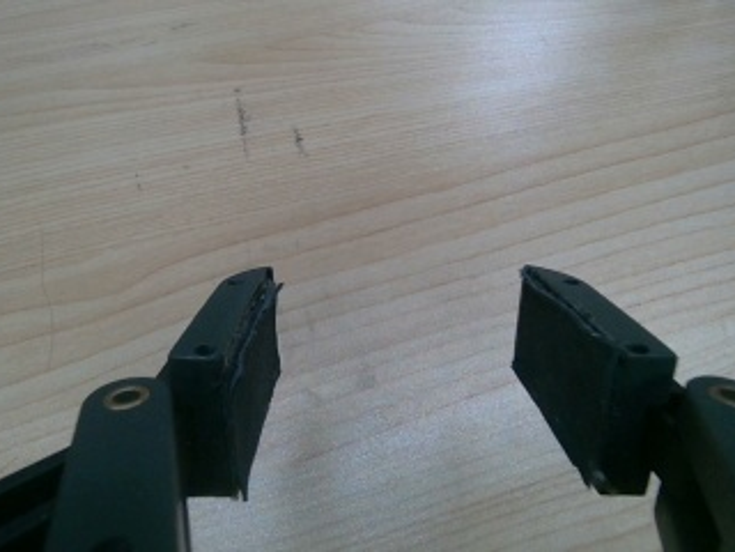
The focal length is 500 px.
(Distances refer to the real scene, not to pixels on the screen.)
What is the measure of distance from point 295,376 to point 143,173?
10.4cm

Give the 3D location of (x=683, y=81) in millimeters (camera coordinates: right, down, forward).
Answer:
(134, -82, 215)

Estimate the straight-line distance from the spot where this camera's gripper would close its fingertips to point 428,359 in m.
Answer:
0.044

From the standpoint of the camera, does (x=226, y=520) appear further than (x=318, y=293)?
No

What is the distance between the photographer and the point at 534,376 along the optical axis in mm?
101

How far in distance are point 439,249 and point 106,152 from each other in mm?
138

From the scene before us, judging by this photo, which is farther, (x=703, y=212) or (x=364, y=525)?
(x=703, y=212)

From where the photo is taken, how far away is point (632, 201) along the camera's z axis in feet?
0.600

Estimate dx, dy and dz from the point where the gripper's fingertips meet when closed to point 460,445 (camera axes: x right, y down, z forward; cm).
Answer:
(2.1, 3.9, 2.5)

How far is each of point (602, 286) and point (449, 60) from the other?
121 millimetres

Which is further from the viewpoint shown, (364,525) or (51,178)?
(51,178)

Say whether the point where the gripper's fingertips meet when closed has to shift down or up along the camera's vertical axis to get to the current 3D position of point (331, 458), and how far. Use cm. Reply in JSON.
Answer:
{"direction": "down", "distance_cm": 4.3}

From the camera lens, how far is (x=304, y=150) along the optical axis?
19.6cm

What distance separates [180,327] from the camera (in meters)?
0.157

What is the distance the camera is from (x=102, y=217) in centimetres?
17.9

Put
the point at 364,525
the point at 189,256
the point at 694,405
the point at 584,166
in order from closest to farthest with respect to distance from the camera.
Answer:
1. the point at 694,405
2. the point at 364,525
3. the point at 189,256
4. the point at 584,166

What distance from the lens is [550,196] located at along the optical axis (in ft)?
0.603

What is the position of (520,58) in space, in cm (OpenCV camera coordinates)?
(6.8, -9.7, 22.4)

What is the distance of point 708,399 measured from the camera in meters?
0.067

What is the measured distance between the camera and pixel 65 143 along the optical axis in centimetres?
19.9

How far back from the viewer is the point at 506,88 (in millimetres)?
213

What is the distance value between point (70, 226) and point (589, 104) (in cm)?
20.9

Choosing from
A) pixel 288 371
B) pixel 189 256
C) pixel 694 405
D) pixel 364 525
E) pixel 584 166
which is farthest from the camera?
pixel 584 166

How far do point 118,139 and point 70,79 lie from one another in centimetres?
5.0

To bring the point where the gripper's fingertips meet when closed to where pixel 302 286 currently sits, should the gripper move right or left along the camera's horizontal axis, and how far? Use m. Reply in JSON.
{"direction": "left", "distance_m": 0.027}

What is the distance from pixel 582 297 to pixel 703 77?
7.42 inches

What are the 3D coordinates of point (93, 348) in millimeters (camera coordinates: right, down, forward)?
(-87, 23, 153)
